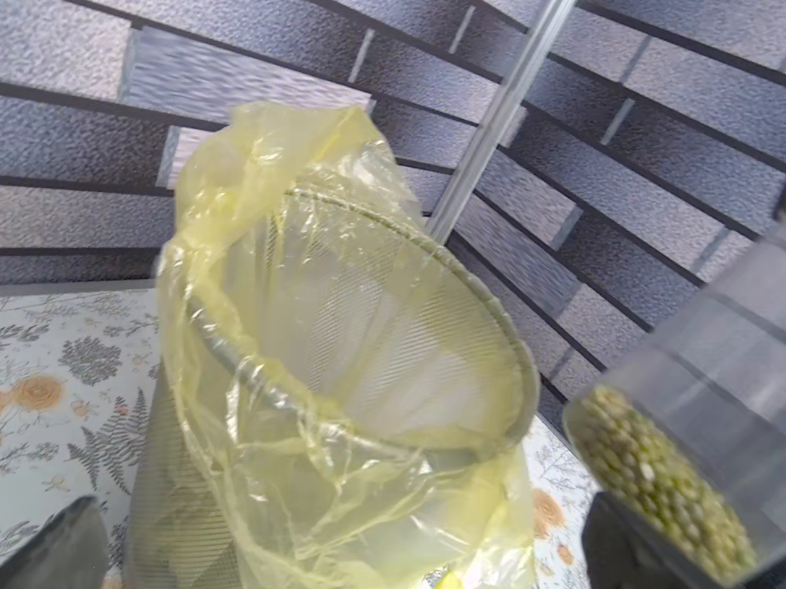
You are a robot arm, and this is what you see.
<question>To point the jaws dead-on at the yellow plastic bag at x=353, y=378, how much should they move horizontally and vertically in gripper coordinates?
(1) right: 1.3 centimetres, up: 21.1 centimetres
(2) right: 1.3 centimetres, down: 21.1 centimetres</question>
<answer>(2)</answer>
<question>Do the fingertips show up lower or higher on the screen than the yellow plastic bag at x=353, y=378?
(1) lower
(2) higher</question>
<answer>(1)</answer>
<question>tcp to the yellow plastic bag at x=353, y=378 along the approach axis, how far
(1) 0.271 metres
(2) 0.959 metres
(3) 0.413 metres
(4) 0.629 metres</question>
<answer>(1)</answer>
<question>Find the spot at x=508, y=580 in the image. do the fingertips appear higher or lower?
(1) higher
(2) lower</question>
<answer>(1)</answer>
